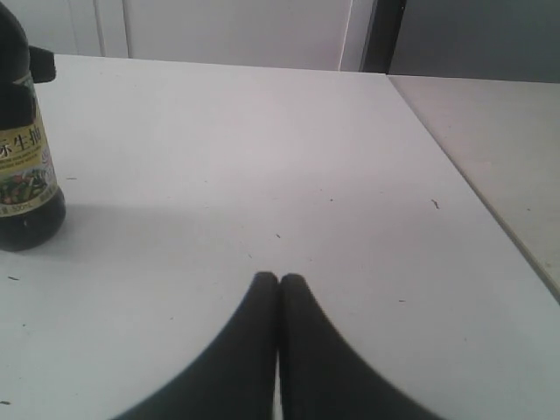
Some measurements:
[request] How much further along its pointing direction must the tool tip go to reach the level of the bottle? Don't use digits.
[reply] eight inches
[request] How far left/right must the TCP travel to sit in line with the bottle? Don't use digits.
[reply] seven inches to the left
